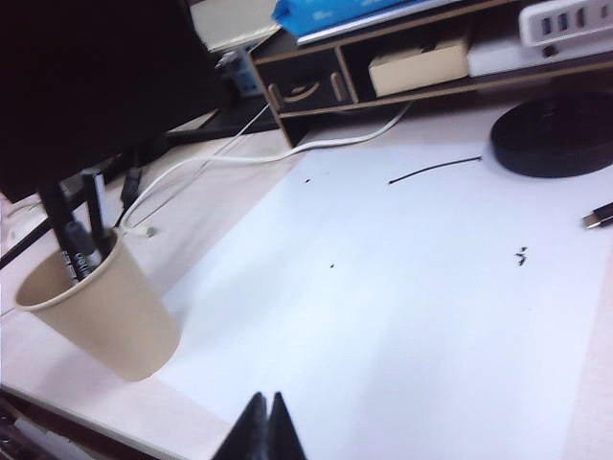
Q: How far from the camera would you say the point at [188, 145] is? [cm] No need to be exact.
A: 71
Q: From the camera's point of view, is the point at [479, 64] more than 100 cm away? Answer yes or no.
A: no
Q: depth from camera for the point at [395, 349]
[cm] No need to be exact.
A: 25
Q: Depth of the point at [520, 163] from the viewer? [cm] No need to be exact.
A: 33
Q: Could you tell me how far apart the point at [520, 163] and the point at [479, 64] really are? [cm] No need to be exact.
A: 11
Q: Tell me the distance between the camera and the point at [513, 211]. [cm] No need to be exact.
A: 30
